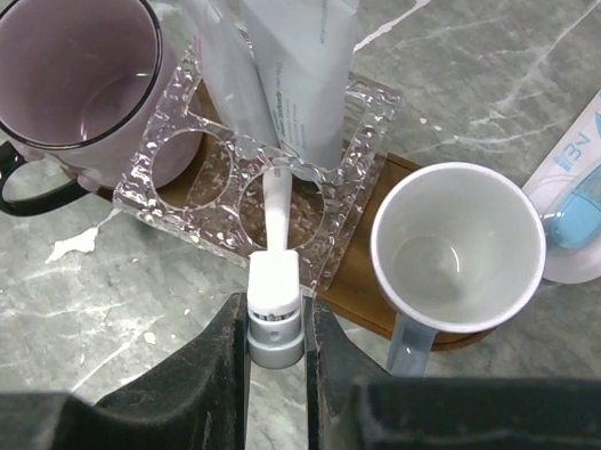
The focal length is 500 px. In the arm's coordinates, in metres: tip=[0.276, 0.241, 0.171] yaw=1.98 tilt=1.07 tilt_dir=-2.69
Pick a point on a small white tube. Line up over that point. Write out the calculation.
Small white tube: at (298, 7)
Spot straight below the gripper: (283, 309)
Offset right in the image: about 0.006 m
Offset up in the image: about 0.085 m
Image right, in the arm's axes = (cos(yaw), sin(yaw)) = (cos(1.98), sin(1.98)) = (-0.398, 0.917)
Image up, in the arm's axes = (-sin(yaw), cos(yaw)) = (-0.917, -0.398)
Move = offset right * image right + offset up * image up = 0.006 * (-0.398, 0.917) + 0.085 * (-0.917, -0.398) = (-0.080, -0.028) m
Goal = tip + move = (0.276, 0.241) + (-0.080, -0.028) = (0.196, 0.213) m
Length of the move = sqrt((-0.080)^2 + (-0.028)^2) = 0.085 m
Lined up to begin with (within 0.02 m)? 0.085 >= 0.02, so no
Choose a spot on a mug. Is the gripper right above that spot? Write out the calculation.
Mug: at (76, 64)
Spot straight below the gripper: (283, 309)
Offset right in the image: about -0.129 m
Offset up in the image: about 0.144 m
Image right, in the arm's axes = (cos(yaw), sin(yaw)) = (cos(1.98), sin(1.98)) = (-0.398, 0.917)
Image up, in the arm's axes = (-sin(yaw), cos(yaw)) = (-0.917, -0.398)
Move = offset right * image right + offset up * image up = -0.129 * (-0.398, 0.917) + 0.144 * (-0.917, -0.398) = (-0.081, -0.176) m
Goal = tip + move = (0.276, 0.241) + (-0.081, -0.176) = (0.195, 0.065) m
Length of the move = sqrt((-0.081)^2 + (-0.176)^2) = 0.194 m
Lined up (within 0.02 m)? 0.194 >= 0.02, so no
